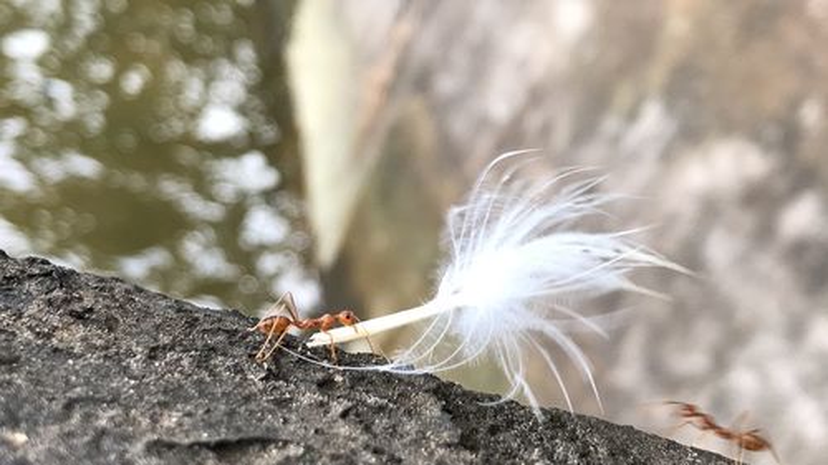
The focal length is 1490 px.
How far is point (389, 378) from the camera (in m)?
0.11
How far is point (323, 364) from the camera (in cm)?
11.2
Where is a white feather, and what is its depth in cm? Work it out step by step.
Pixel: (514, 280)
Endpoints: (381, 369), (613, 197)
Size in pixels = sqrt((613 - 381)^2 + (369 - 197)^2) = 289 px
Physical size: about 2.4 cm
Distance = focal length * physical size / size in pixels = 1490 * 2.4 / 289 = 12.4 cm
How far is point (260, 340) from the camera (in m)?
0.11
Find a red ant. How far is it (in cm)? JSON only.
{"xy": [298, 323], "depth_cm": 12.2}
